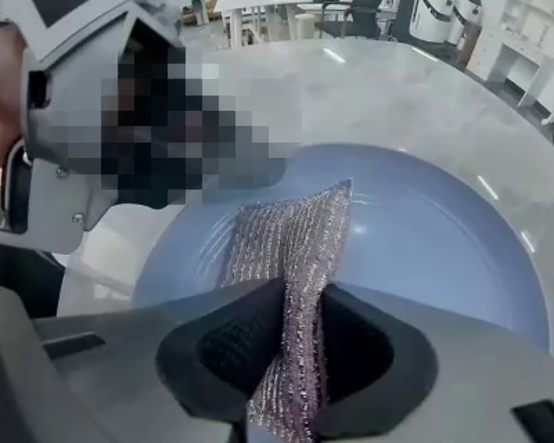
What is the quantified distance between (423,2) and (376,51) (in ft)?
9.699

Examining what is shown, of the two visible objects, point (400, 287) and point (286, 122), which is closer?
point (400, 287)

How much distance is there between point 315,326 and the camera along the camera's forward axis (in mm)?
106

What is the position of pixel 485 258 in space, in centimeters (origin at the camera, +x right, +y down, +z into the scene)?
(15.1, 3.5, 11.4)

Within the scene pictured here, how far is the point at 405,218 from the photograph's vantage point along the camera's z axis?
0.146 meters

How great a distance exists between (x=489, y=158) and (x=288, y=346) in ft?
0.956

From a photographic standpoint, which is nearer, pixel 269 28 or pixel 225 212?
pixel 225 212

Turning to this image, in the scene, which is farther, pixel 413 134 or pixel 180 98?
pixel 413 134

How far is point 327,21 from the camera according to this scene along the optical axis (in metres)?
1.438

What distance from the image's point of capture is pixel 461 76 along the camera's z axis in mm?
278

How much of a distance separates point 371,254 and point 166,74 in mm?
156

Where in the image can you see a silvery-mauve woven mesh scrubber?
(288, 260)

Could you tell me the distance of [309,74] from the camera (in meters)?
0.290

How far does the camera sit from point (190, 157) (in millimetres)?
97

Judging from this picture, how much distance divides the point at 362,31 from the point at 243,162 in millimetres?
2218

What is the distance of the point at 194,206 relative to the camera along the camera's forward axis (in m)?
0.140

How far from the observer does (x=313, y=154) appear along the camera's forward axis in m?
0.158

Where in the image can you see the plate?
[450,234]

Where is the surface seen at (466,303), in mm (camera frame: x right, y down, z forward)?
(127, 64, 112)
